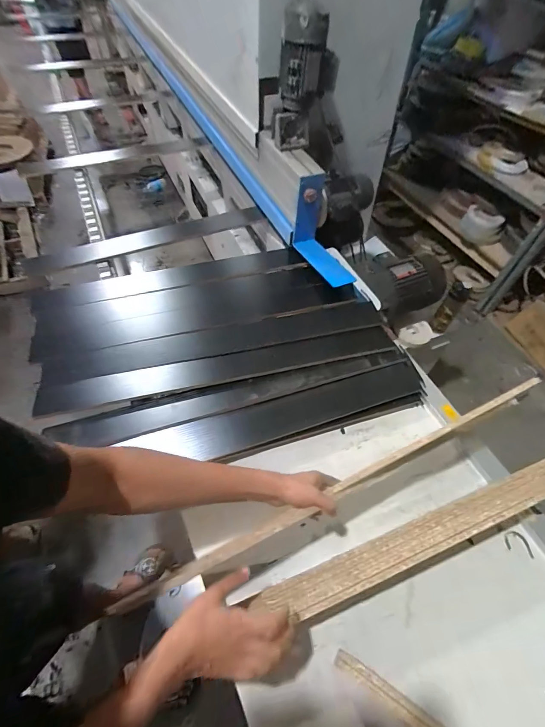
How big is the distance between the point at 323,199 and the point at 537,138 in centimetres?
146.0

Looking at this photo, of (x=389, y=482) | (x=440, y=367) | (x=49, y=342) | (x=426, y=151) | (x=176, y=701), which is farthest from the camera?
(x=426, y=151)

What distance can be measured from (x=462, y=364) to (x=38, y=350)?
1920 mm

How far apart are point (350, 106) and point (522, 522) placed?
126.9 cm

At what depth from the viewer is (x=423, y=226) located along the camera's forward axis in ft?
7.88

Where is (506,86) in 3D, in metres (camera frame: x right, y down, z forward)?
(1.179, -1.395, 1.721)

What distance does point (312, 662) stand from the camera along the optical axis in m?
0.60

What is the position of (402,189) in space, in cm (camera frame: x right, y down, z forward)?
(95.1, -127.0, 248.6)

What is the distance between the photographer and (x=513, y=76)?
168.6cm

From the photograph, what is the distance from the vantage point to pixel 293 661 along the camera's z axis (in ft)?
1.99

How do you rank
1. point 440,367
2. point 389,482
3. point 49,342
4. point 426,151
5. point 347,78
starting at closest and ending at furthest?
point 389,482
point 49,342
point 347,78
point 440,367
point 426,151

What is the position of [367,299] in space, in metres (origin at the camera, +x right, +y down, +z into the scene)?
(0.283, -0.190, 1.016)

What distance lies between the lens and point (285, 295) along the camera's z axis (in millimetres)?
1008

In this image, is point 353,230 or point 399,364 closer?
point 399,364

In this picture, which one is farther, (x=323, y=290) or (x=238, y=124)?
(x=238, y=124)

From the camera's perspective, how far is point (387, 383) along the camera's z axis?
2.788 feet

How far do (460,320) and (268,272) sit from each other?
168.2 cm

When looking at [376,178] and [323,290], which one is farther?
[376,178]

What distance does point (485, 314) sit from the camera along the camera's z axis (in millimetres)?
2180

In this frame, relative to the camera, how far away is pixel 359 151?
124.8cm

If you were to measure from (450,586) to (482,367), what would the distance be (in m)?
1.44

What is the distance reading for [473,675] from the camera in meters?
0.60

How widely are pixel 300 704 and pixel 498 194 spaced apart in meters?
2.40
